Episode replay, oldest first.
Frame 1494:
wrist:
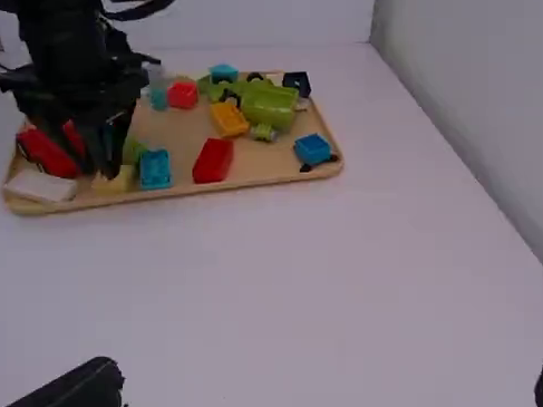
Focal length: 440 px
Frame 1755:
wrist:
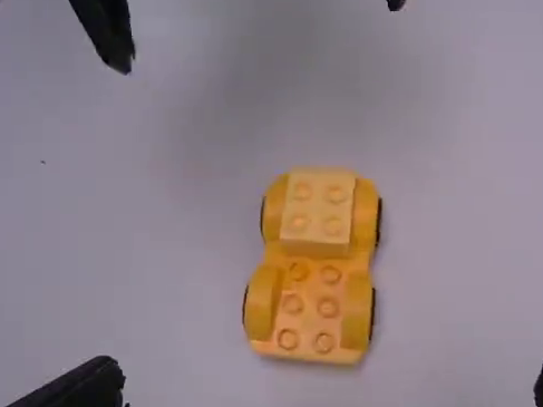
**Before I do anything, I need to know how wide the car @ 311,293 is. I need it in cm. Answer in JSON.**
{"estimate_cm": 5.3}

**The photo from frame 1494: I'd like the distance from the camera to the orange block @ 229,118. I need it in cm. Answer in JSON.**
{"estimate_cm": 57.0}

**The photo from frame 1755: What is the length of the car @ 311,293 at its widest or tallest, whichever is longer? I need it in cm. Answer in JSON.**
{"estimate_cm": 9.0}

